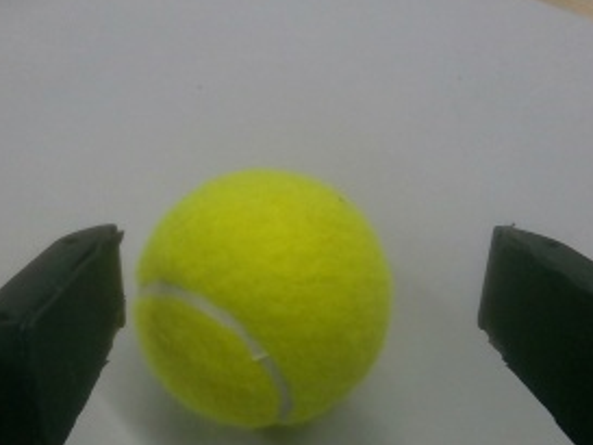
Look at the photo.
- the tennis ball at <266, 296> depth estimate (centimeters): 10
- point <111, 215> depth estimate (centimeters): 18
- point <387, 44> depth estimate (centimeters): 27
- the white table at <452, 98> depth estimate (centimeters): 25
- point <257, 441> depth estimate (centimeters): 14
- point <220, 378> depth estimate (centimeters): 10
